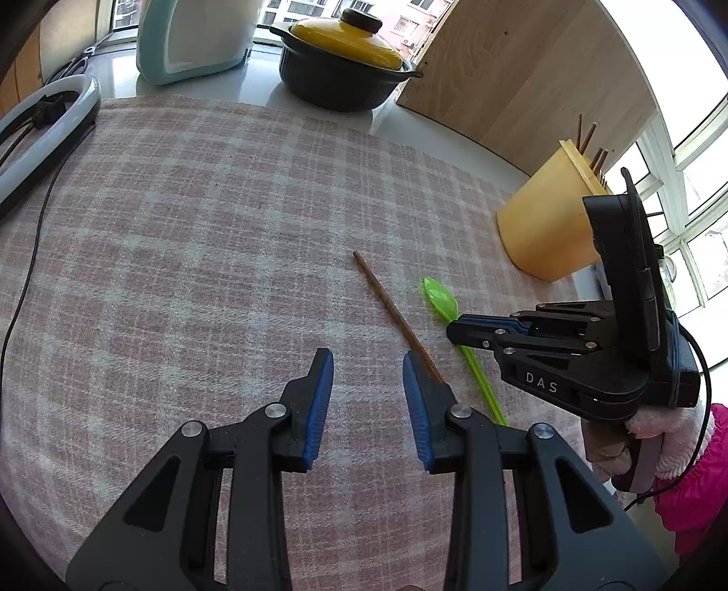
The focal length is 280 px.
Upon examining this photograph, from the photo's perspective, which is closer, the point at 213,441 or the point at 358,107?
the point at 213,441

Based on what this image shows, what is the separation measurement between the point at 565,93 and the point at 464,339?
50.1cm

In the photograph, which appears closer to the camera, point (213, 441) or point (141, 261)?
point (213, 441)

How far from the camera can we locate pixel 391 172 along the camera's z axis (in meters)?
0.27

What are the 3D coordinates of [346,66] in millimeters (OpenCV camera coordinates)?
(-19, -223, 217)

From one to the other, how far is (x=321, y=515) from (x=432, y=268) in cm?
20.3

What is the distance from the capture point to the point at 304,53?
0.684ft

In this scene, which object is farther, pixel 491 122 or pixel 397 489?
pixel 491 122

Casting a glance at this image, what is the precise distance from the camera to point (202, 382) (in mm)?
127

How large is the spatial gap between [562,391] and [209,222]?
22.9cm

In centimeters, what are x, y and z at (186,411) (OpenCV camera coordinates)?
(-9.5, 6.6, 11.6)

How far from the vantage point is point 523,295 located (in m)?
0.28

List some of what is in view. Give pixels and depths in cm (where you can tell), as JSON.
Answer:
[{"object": "yellow utensil holder", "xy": [548, 223], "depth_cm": 24.0}, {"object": "yellow lid", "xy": [341, 44]}, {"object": "white-and-teal appliance", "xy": [196, 38]}, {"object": "wooden board", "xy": [523, 77], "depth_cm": 30.7}, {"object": "ring light", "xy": [48, 135]}, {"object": "chopstick", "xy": [387, 307], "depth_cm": 19.6}]

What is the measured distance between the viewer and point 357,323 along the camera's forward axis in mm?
182

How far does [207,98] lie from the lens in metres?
0.21

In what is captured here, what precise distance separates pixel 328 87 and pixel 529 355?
0.31 meters

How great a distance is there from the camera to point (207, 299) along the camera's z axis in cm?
14.6

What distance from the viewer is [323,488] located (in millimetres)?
127
